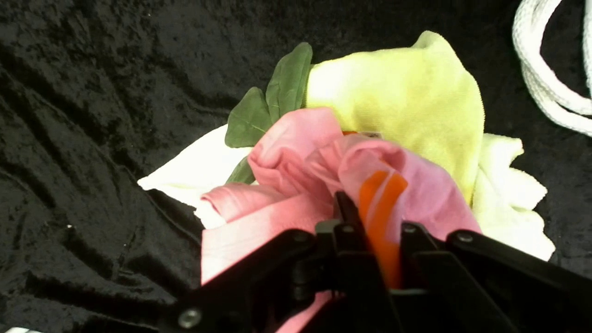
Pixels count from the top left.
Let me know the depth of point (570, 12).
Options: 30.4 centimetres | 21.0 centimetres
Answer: 30.4 centimetres
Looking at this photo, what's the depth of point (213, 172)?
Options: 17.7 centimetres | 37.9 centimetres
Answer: 37.9 centimetres
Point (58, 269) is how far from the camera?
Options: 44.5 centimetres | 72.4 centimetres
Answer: 44.5 centimetres
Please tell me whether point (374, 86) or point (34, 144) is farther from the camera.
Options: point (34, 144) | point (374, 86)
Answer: point (34, 144)
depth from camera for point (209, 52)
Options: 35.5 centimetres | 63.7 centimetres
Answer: 35.5 centimetres
